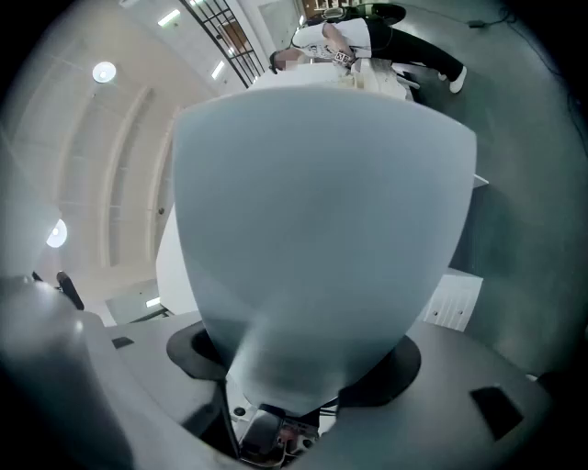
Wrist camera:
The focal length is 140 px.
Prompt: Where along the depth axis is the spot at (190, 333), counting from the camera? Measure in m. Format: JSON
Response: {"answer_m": 0.053}

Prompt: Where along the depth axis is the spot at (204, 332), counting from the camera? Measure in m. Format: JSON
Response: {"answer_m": 0.061}

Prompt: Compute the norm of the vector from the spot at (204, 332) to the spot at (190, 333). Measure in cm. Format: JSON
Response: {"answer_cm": 0.9}

